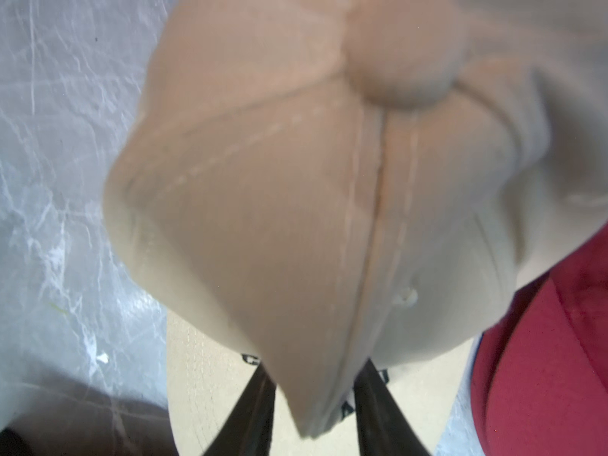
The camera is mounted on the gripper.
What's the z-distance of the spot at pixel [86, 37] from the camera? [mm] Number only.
174
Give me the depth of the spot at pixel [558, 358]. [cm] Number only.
15.0
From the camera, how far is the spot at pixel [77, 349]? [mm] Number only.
182
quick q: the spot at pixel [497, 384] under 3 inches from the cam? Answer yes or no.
No
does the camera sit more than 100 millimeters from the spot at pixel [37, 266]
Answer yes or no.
Yes
